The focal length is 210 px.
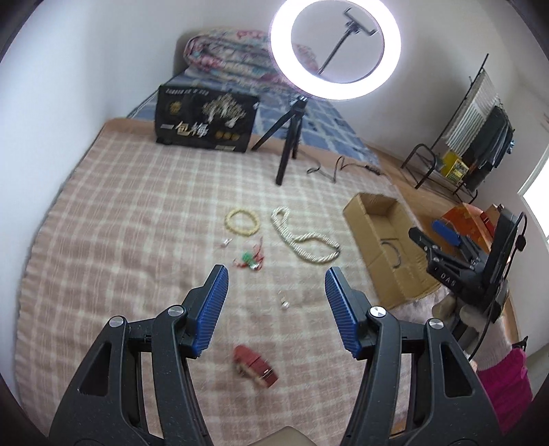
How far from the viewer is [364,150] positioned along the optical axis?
85.8cm

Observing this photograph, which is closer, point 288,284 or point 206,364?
point 206,364

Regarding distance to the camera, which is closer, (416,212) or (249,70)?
(249,70)

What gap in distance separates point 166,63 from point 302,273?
3.329 feet

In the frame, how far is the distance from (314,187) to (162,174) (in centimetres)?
34.5

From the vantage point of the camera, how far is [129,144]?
390 mm

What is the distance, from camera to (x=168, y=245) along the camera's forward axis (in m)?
0.287

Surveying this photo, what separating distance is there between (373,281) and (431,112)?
2191 mm

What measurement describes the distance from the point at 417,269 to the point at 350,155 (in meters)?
0.500

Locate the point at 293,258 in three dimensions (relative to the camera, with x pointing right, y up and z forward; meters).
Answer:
(0.031, -0.070, 0.351)

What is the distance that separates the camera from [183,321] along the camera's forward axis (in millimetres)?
70

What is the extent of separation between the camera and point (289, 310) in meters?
0.287

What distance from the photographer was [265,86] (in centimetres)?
98.7

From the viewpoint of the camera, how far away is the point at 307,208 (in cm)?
44.2

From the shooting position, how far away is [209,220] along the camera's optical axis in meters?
0.343

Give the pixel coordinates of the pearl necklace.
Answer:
[302,240]

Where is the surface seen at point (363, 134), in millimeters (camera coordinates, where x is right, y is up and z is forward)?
(844, 782, 1789)

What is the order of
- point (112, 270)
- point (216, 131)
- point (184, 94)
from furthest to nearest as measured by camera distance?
point (216, 131) → point (184, 94) → point (112, 270)
